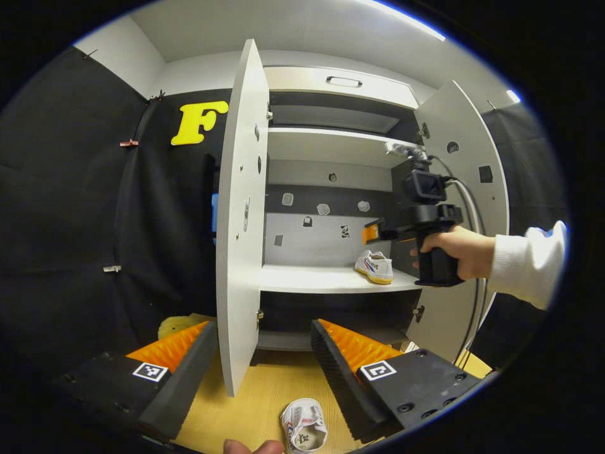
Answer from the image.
Q1. Say the depth of the spot at pixel <185, 231>. Round it. Write numbers in words.
A1. Seventy-nine centimetres.

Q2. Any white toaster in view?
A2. No.

Q3. Find the shoe cabinet and give the pixel. It may not be in the frame, in which case answer "None".
A3. <339, 189>

